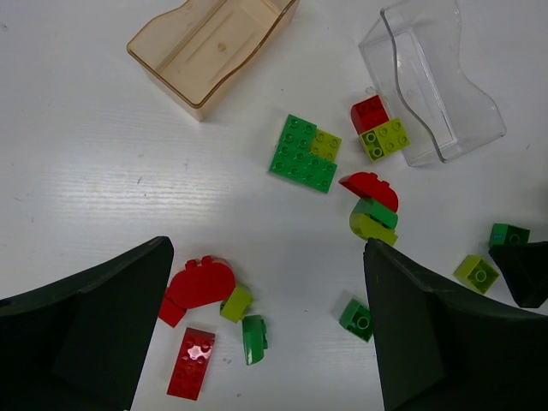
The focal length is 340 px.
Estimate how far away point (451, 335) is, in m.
0.069
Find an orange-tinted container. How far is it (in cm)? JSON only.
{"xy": [197, 49], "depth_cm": 35.3}
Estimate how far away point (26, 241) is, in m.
0.330
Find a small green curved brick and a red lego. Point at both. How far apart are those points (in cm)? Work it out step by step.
Small green curved brick: pixel (474, 273), depth ≈ 38.1 cm
Red lego: pixel (197, 347), depth ≈ 33.6 cm
Gap across the image ≈ 31.3 cm
Depth gap = 38.1 − 33.6 = 4.5 cm
Distance = √(gap across the image² + depth gap²) = √(31.3² + 4.5²) = 31.6 cm
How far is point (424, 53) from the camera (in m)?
0.390
